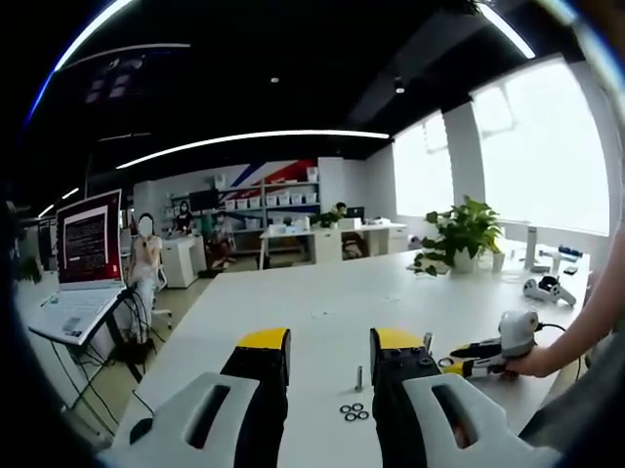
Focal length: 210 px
the surface at 394,176 z distance from camera (m): 4.2
the thin bolt at 359,378 depth (m): 0.3
Euclidean distance the surface at 394,176 to the spare washers at 354,412 (m): 4.5
range offset the surface at 392,208 behind the spare washers at 354,412 (m): 4.1
the surface at 195,174 distance to camera (m): 4.0
3D distance between the thin bolt at 359,378 and the surface at 195,174 (m): 5.2
measured depth of the surface at 491,228 (m): 0.7
the surface at 261,174 depth estimate (m): 4.4
